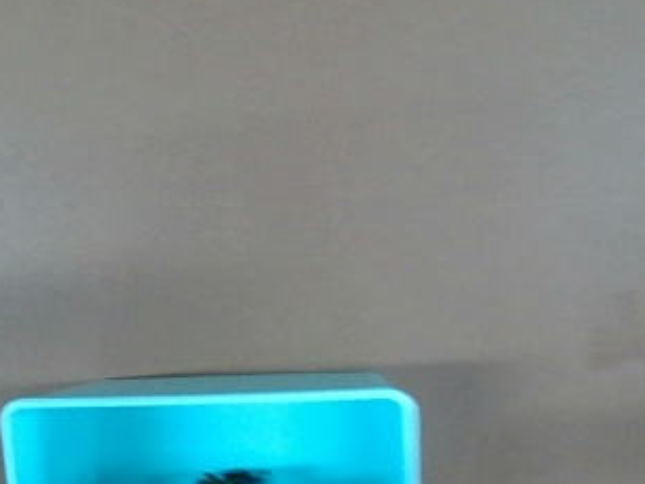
cyan bin position in the image: (209, 397)
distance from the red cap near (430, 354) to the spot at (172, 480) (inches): no red cap in view
the spot at (566, 460) z-depth (inches): 13.1
the spot at (168, 307) range from camera (inches): 13.3
